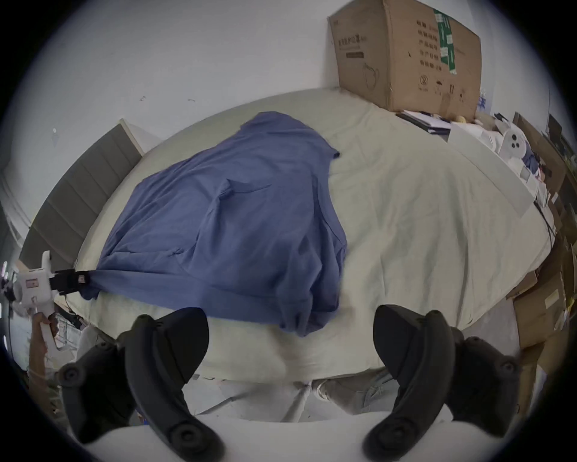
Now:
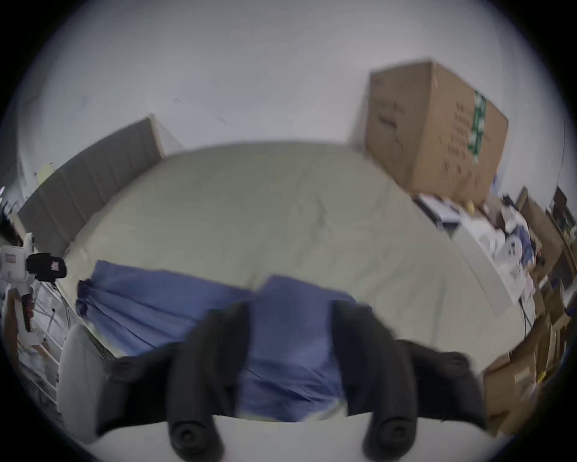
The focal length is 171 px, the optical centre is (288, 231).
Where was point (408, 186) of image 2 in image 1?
[390, 106]
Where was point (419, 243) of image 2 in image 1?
[413, 148]
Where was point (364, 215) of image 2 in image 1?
[347, 132]
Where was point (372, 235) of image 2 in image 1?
[359, 145]
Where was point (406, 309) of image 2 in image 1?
[418, 205]
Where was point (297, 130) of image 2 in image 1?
[267, 87]
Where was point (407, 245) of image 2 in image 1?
[401, 149]
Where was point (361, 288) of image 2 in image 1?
[358, 190]
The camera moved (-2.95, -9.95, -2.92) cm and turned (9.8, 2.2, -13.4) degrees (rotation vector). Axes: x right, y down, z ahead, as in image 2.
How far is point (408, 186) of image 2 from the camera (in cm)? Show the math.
Same point in image 1: (390, 106)
Lens distortion: too large to triangulate
Estimated depth ~ 52.2 cm
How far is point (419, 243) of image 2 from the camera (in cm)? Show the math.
Same point in image 1: (413, 148)
Lens distortion: too large to triangulate
Estimated depth ~ 35.9 cm
